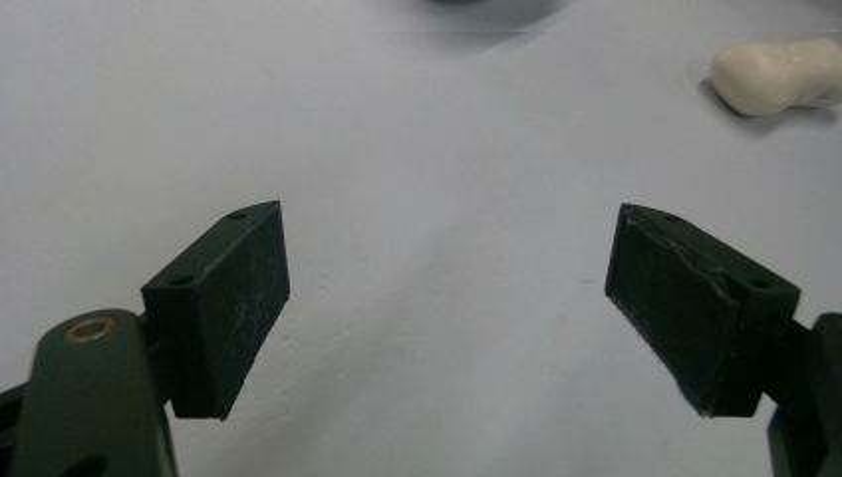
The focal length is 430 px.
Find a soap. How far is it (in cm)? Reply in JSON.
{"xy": [781, 74], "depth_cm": 24.2}
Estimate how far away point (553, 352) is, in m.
0.16
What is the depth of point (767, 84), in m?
0.24
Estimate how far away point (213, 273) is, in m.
0.07
